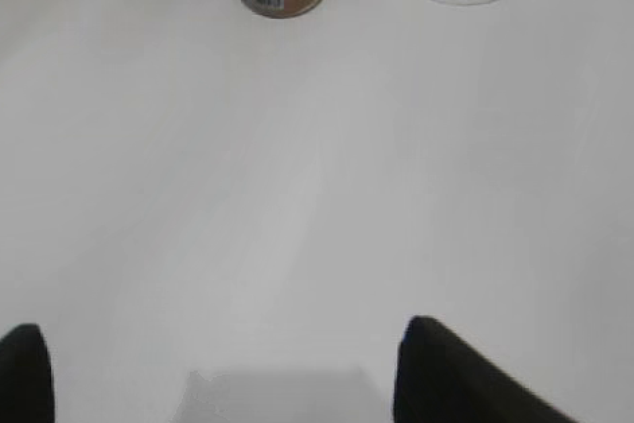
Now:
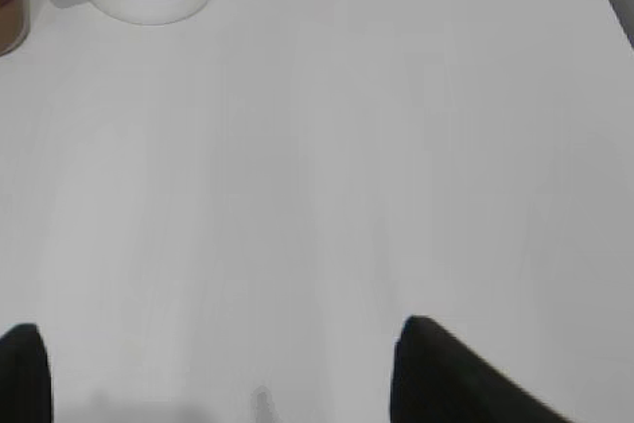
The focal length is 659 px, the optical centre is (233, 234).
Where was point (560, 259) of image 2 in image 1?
out of view
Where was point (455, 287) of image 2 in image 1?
out of view
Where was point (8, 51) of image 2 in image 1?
[301, 13]
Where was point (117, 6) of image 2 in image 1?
out of view
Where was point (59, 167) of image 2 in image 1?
[325, 138]
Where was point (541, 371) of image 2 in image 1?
out of view
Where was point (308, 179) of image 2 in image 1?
[599, 206]
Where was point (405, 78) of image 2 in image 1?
out of view
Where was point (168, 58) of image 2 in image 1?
[463, 43]
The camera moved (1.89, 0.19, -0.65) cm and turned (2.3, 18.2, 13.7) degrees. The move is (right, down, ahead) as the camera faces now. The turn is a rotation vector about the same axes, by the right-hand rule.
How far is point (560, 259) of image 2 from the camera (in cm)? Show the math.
Same point in image 1: out of view, so can't triangulate
Depth by eye ≈ 33.0 cm
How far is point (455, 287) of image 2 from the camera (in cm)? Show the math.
Same point in image 1: out of view, so can't triangulate
Depth by eye ≈ 31.5 cm
